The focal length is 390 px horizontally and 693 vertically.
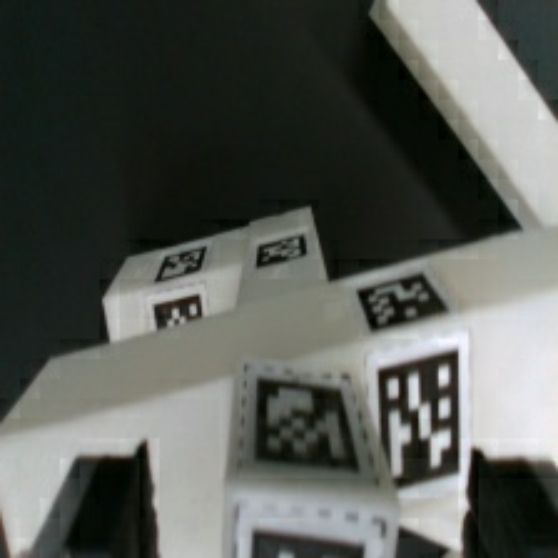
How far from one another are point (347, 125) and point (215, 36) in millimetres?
64

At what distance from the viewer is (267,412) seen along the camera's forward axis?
78 mm

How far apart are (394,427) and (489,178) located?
11.7cm

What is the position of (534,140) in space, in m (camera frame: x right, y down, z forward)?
(0.096, -0.029, 0.150)

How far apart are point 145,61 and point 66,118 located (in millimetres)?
40

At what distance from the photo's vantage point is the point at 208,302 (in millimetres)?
164

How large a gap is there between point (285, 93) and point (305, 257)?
0.180ft

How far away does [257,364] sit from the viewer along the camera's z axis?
90 mm

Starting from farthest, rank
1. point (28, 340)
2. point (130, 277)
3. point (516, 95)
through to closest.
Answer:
point (28, 340) > point (130, 277) > point (516, 95)

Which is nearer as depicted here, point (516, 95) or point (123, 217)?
point (516, 95)

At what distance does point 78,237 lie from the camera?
18.9 centimetres

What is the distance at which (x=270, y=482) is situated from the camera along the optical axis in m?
0.07

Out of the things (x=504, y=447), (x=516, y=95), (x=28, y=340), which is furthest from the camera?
(x=28, y=340)

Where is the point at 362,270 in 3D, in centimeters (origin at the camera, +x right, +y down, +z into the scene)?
(3.9, -0.1, 19.3)

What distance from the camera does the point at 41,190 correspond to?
185 millimetres

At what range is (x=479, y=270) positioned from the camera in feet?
0.34

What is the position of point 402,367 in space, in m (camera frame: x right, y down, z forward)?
(0.028, 0.012, 0.093)

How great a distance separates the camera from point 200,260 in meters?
0.17

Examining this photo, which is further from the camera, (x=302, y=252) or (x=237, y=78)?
(x=237, y=78)

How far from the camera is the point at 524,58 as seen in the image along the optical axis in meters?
0.18

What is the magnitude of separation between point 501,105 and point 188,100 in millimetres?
129

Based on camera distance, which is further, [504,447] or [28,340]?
[28,340]

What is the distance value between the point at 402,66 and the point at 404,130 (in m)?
0.02
